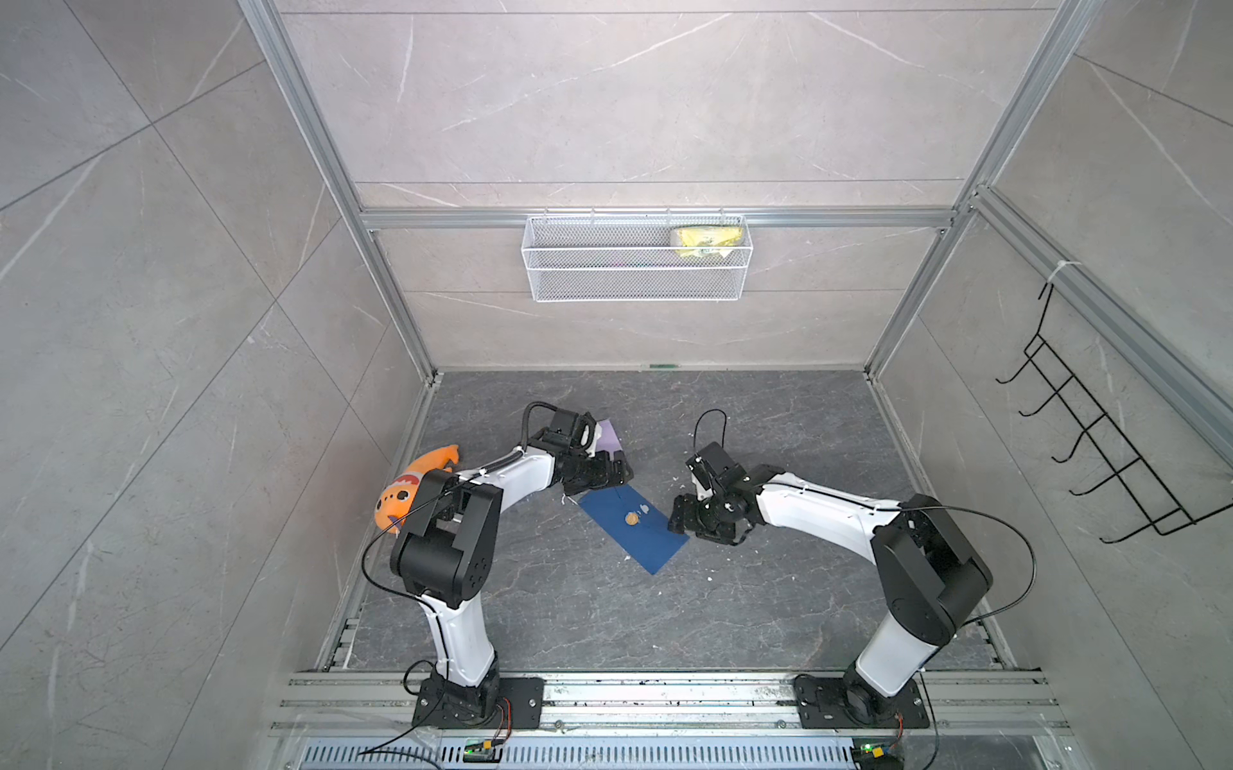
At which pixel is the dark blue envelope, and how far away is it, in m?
(636, 525), 0.948 m
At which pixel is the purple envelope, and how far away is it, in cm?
(609, 441), 109.8 cm
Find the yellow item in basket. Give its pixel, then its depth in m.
(695, 242), 0.859 m
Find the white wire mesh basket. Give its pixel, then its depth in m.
(595, 265), 0.897 m
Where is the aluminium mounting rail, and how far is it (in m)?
(320, 702), 0.765 m
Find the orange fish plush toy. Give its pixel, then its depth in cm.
(401, 493), 89.2 cm
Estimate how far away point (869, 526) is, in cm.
50.4
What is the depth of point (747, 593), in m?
0.87
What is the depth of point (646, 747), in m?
0.72
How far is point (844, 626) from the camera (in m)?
0.83
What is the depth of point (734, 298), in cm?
96.6
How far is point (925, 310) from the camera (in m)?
1.09
